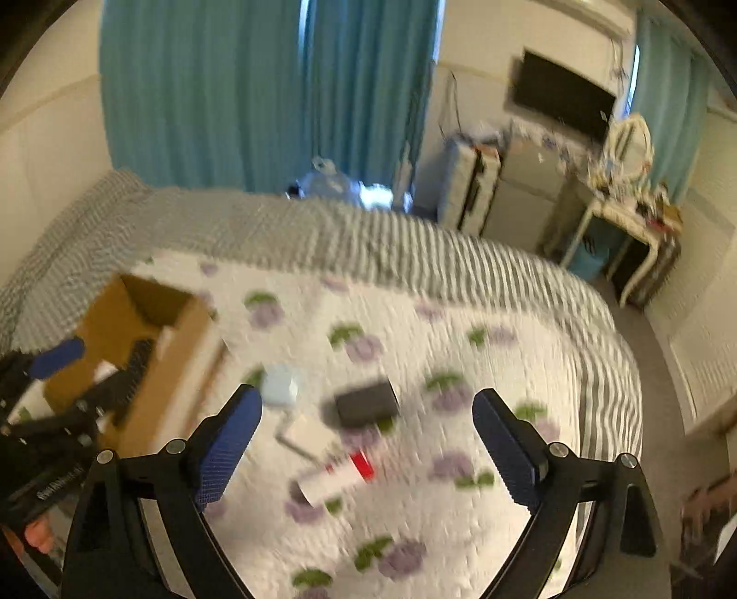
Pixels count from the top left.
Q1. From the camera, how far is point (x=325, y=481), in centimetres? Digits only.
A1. 25.4

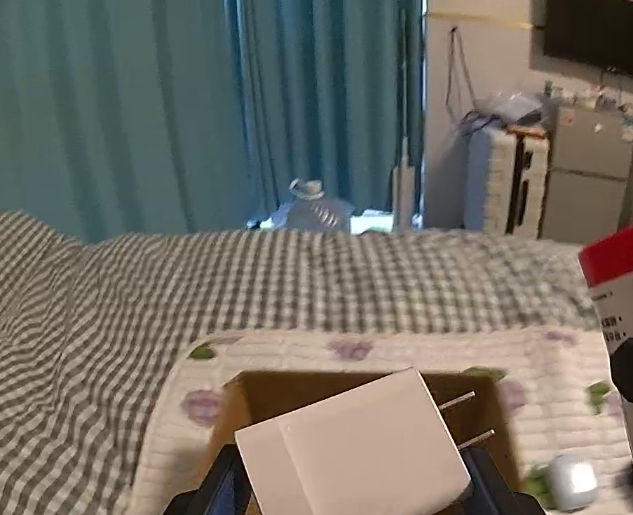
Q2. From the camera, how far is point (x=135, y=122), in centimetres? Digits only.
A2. 125.8

